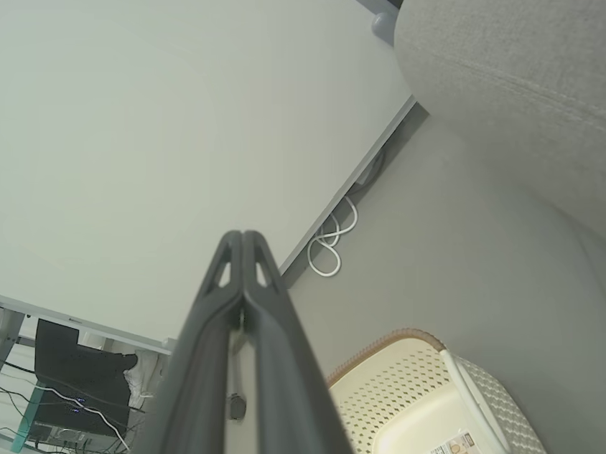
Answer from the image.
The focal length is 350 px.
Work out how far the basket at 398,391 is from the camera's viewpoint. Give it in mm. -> 544mm
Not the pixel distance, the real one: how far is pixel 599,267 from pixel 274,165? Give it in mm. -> 547mm
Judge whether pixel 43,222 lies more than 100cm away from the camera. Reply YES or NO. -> NO
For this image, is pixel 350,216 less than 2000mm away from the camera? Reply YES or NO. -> YES
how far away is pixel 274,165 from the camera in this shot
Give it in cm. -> 76.7cm
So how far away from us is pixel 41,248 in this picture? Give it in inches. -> 28.6in
